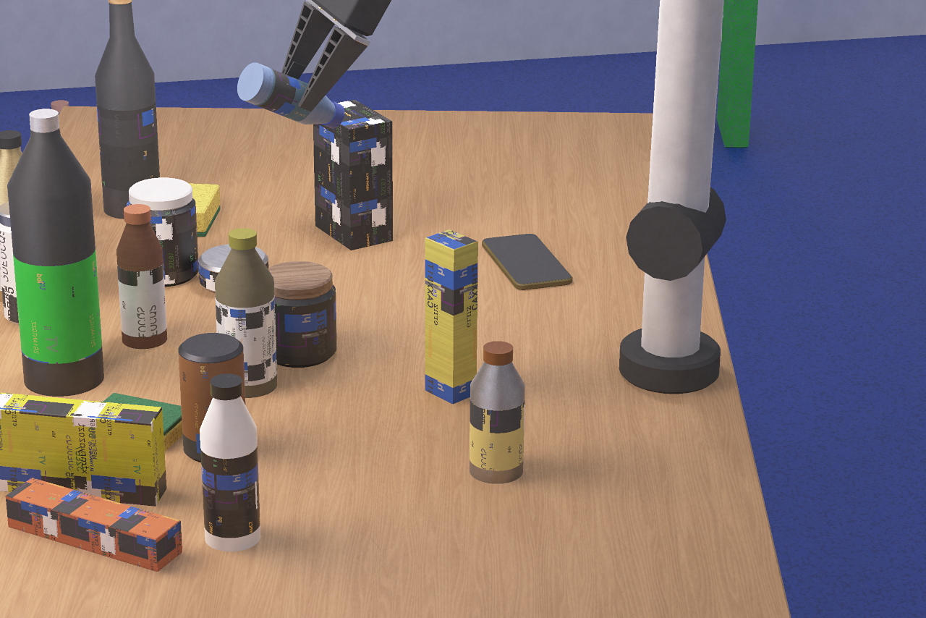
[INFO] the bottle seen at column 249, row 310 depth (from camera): 2.31 m
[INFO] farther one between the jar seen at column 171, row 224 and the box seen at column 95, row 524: the jar
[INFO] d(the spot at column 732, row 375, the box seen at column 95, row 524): 0.76 m
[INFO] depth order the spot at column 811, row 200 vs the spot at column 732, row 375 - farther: the spot at column 811, row 200
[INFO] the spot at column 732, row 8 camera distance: 5.40 m
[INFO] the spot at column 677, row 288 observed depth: 2.34 m
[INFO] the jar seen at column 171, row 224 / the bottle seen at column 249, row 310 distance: 0.32 m
